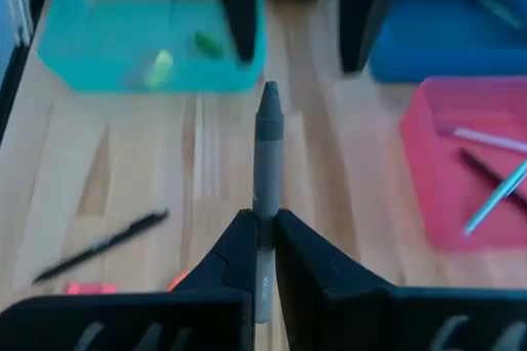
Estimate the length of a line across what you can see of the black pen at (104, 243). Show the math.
Actual size: about 14.6 cm
Opposite edges: (33, 282), (167, 211)
Size in the image = sqrt((167 - 33)^2 + (282 - 211)^2) = 152 px
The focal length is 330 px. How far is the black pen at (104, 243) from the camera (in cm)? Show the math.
Depth = focal length * actual size / size in the image = 330 * 14.6 / 152 = 31.7 cm
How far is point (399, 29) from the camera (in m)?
0.480
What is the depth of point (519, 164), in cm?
37.2
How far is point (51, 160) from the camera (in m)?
0.376
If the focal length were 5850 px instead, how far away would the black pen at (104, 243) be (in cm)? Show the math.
Depth = focal length * actual size / size in the image = 5850 * 14.6 / 152 = 561.9 cm
